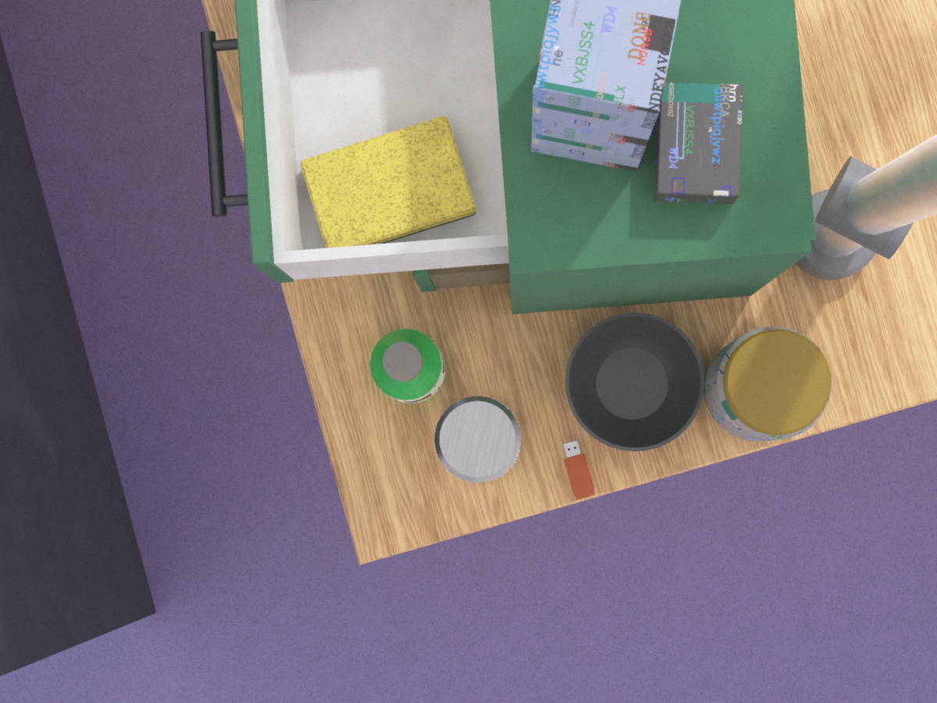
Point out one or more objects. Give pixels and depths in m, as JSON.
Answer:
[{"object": "jar", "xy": [768, 385], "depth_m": 1.291}, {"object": "sponge", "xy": [389, 186], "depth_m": 1.246}]

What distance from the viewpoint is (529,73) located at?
3.719 ft

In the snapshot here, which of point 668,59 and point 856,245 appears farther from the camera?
point 856,245

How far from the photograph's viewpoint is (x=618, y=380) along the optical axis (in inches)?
55.57

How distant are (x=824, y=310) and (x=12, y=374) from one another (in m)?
0.884

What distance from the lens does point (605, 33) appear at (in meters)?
0.939

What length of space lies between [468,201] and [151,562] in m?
1.069

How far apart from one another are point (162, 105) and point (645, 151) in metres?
1.200

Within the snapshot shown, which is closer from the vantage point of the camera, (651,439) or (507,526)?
(651,439)

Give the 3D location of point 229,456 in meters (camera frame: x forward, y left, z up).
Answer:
(2.164, 0.304, -0.134)

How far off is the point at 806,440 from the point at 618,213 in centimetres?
108.7

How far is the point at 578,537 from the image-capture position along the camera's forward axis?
84.38 inches

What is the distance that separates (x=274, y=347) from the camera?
217.1 centimetres

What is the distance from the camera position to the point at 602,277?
1.187 meters

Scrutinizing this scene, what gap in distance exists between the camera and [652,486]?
2.145 meters

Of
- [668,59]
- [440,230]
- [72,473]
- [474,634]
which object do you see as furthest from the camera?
[474,634]

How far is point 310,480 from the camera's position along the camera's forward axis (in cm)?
215.9

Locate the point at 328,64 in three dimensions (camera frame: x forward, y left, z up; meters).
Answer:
(1.279, 0.105, 0.216)
